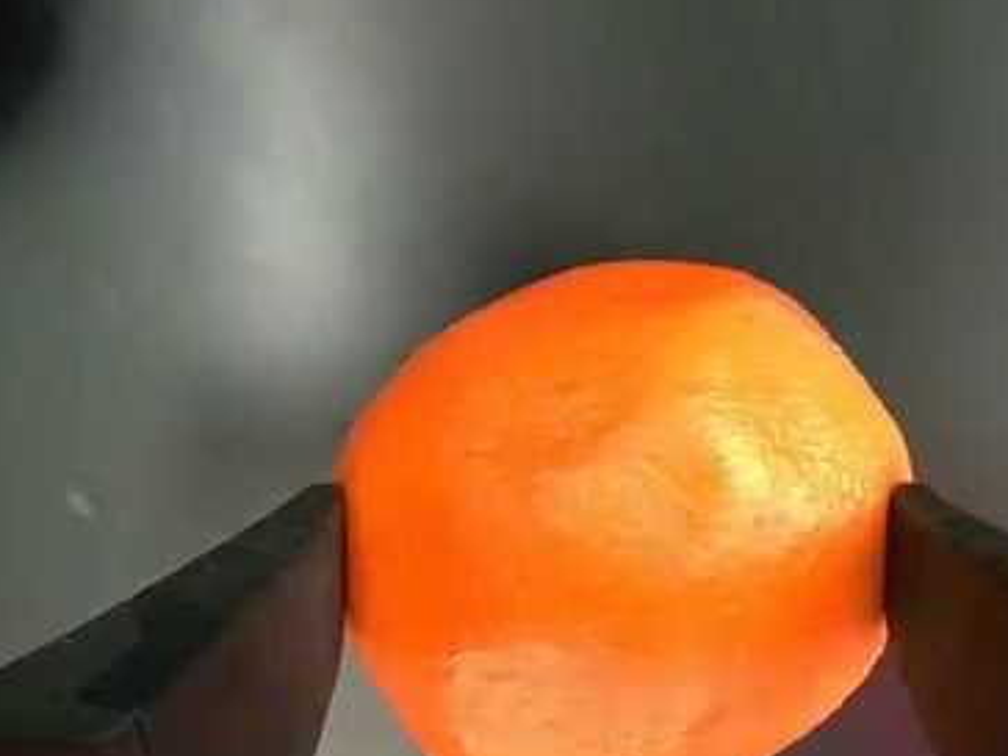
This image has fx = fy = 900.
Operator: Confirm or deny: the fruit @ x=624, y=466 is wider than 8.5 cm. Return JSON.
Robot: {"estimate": false}
